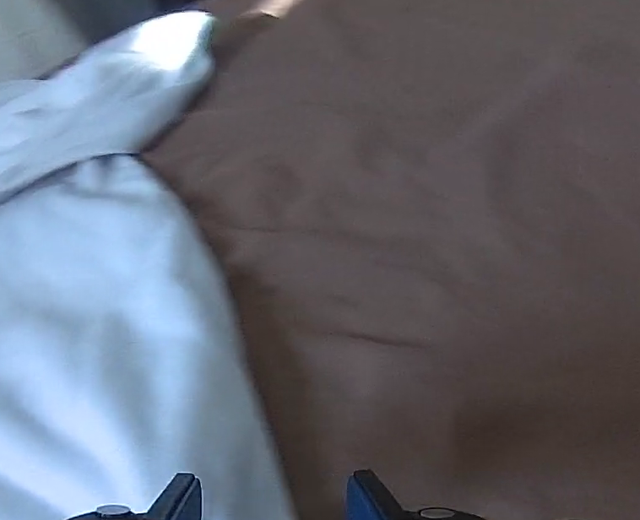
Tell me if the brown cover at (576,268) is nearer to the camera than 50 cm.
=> Yes
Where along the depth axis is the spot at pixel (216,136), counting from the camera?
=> 35.9 cm
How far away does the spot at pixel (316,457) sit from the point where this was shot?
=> 19.2 cm
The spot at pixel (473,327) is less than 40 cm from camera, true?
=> Yes
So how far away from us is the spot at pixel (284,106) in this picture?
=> 36.5 cm
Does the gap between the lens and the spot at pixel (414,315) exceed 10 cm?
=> Yes
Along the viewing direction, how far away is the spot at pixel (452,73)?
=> 35.6 cm
